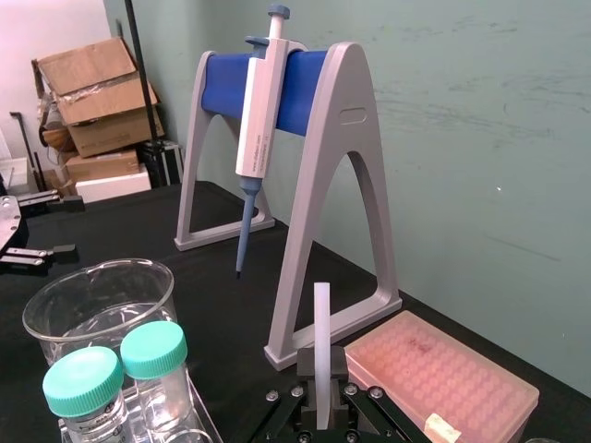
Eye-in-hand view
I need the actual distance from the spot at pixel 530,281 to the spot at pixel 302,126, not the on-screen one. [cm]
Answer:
~50.4cm.
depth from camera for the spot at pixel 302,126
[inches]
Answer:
~12.2in.
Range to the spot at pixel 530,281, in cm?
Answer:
~59.3cm.
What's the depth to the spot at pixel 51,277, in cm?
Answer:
~50.1cm.
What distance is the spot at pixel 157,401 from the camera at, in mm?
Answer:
~203mm.
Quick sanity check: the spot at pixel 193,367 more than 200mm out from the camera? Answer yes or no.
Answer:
Yes.
